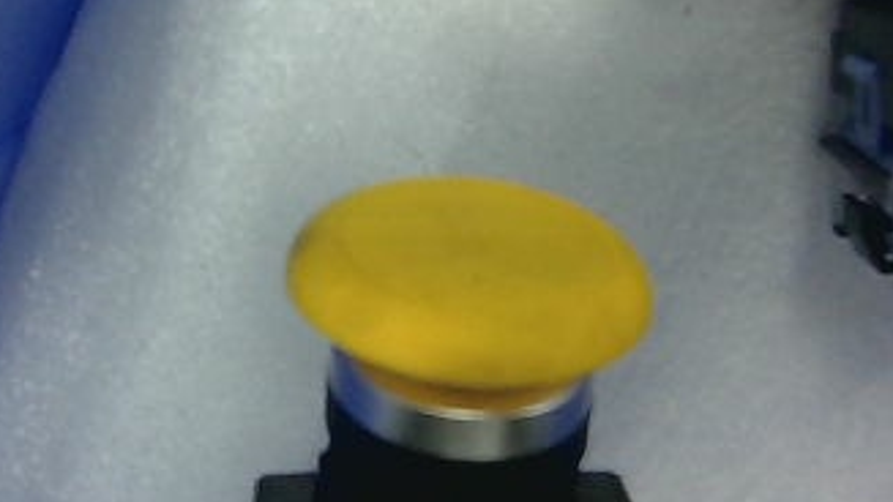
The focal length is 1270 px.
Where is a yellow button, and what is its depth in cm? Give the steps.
Pixel: (490, 287)
Edges: (290, 285), (648, 285)
Apparent span = 648 − 290 = 358 px
Real span ≈ 3.7 cm
Depth = focal length × real span / apparent span = 1270 × 3.7 / 358 = 13.1 cm
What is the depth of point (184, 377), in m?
0.206
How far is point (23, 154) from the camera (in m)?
0.198
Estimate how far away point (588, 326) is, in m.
0.124
